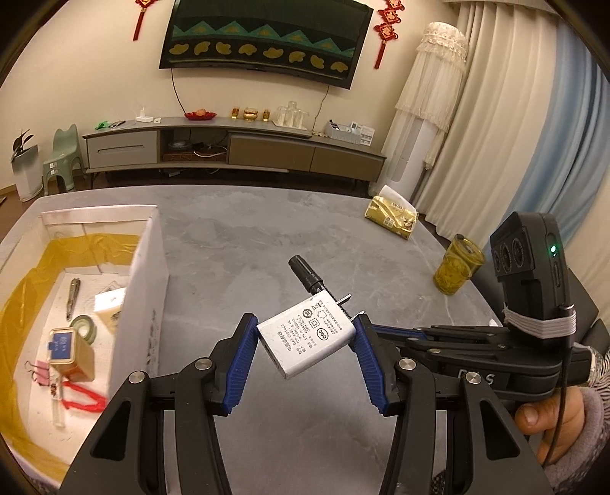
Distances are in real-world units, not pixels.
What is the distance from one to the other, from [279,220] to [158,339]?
13.68 inches

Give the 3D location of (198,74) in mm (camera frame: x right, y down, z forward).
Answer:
(-769, -1331, 1171)

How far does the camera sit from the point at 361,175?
1735 millimetres

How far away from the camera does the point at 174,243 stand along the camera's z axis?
1.224ft

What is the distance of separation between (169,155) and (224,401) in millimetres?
1693

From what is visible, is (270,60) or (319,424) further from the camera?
(270,60)

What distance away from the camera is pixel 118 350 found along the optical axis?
0.115 m

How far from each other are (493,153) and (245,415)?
198.2 cm

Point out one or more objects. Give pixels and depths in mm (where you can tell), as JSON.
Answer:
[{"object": "white cardboard box", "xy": [145, 289], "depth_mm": 194}, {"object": "white plug charger", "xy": [307, 337], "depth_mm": 105}, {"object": "small gold-and-blue box", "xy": [71, 352]}, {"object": "gold tissue pack", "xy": [393, 217], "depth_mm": 574}]

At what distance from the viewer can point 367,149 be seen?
1.714 meters

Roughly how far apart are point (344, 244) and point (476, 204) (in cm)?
157.8

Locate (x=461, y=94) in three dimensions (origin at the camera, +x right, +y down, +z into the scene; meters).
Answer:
(1.290, -1.358, 1.248)

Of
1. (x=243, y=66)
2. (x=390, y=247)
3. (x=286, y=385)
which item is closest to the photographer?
(x=286, y=385)

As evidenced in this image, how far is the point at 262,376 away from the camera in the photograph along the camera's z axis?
0.244 m

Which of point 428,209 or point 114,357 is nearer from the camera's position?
point 114,357

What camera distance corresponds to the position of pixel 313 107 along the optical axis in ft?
5.236

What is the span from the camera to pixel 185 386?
0.062 m

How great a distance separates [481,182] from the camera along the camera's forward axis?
1.335m
